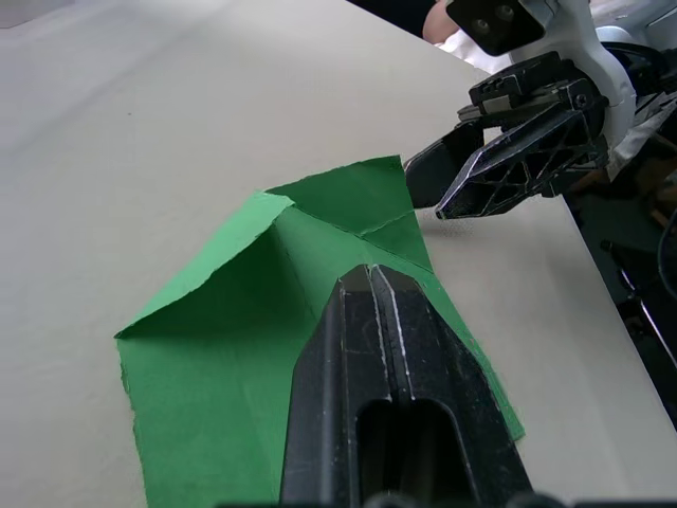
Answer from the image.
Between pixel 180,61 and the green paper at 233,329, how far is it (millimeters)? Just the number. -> 207
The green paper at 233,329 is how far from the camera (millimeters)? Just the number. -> 138
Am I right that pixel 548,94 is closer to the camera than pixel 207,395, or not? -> no
